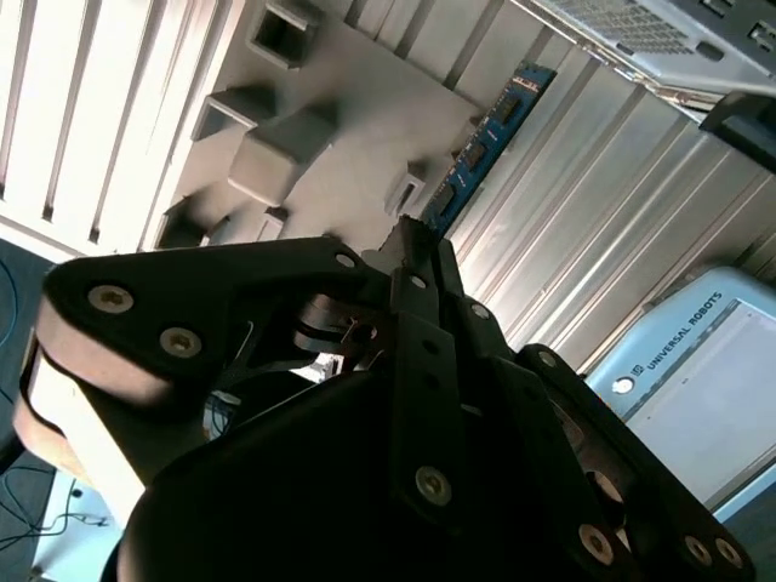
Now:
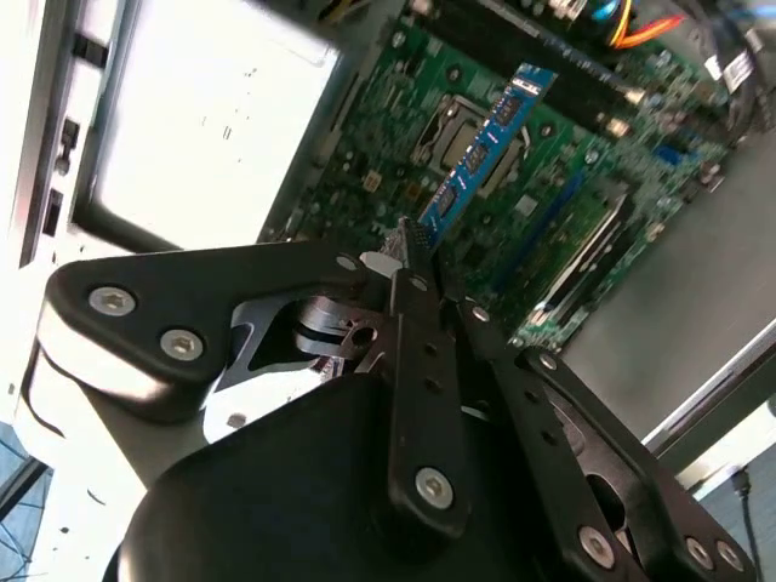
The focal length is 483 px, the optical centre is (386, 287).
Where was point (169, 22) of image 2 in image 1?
out of view
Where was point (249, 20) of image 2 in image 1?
out of view
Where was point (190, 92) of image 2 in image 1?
out of view
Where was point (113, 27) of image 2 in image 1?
out of view
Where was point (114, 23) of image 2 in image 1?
out of view
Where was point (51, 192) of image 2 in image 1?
out of view
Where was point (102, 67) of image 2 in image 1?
out of view
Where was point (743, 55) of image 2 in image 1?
out of view
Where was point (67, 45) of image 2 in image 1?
out of view
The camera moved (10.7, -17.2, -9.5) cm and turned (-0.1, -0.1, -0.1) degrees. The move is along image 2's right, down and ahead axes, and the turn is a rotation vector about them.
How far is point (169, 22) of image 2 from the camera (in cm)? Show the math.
Same point in image 1: out of view, so can't triangulate
Depth by eye ≈ 18.7 cm
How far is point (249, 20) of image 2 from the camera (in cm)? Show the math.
Same point in image 1: out of view, so can't triangulate
Depth by eye ≈ 18.6 cm
